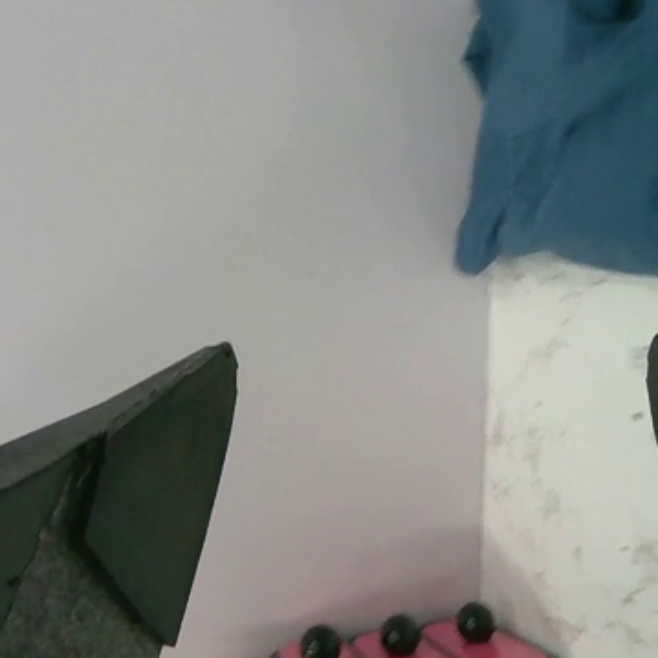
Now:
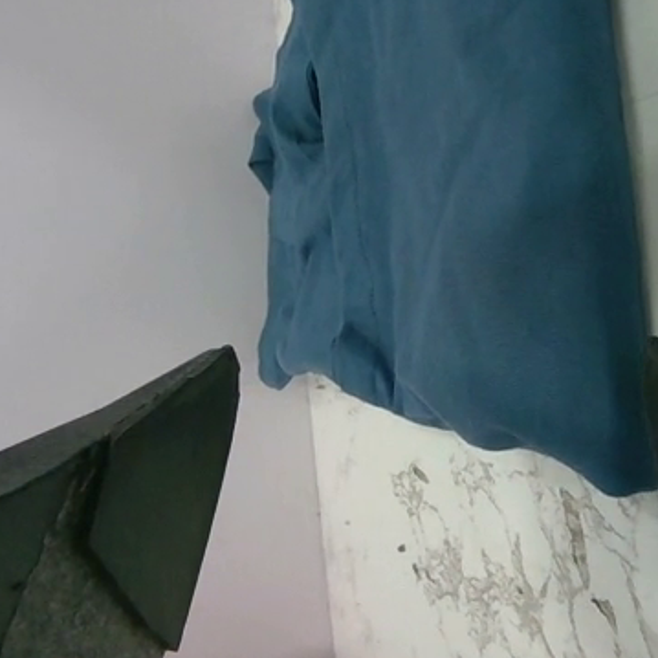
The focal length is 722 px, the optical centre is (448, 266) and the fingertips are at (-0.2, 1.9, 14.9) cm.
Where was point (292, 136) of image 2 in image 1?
[582, 15]
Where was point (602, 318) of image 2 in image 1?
out of view
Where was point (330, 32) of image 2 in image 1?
out of view
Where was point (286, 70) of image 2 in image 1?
out of view
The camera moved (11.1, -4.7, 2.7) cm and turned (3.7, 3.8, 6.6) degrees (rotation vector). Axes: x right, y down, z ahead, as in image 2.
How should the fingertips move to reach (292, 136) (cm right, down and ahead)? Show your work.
Same point in image 1: (582, 15)
Lens distortion: small
Corrected for the turn = (582, 15) rotated by (-3.7, -3.8, -6.6) degrees = (505, 57)
Shift in x = 505 - 292 = 213 px
Pixels from centre = 505 - 448 = 57 px
Depth = (focal length * move right - pixels from centre * move ahead) / shift = (722 * 11.1 - 57 * 2.7) / 213 = (8014.2 - 153.9) / 213 = 7860.3 / 213 = 36.9 cm
Right of the camera = (x - centre x) * depth / focal length = (292 - 448) * 36.9 / 722 = -8.0 cm
Down from the camera = (y - centre y) * depth / focal length = (136 - 266) * 36.9 / 722 = -6.6 cm
Offset = (right, down, depth) - fingertips = (-8.0, -6.6, 36.9) - (-0.2, 1.9, 14.9) = (-7.8, -8.5, 22.0) cm
Between the fingers? no
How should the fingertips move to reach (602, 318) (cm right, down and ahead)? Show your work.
Same point in image 1: out of view, so can't triangulate
Depth by eye: about 15.7 cm
Right of the camera = (x - centre x) * depth / focal length = (602 - 448) * 15.7 / 722 = 3.3 cm
Down from the camera = (y - centre y) * depth / focal length = (318 - 266) * 15.7 / 722 = 1.1 cm
Offset = (right, down, depth) - fingertips = (3.3, 1.1, 15.7) - (-0.2, 1.9, 14.9) = (3.5, -0.8, 0.8) cm
Between the fingers? maybe
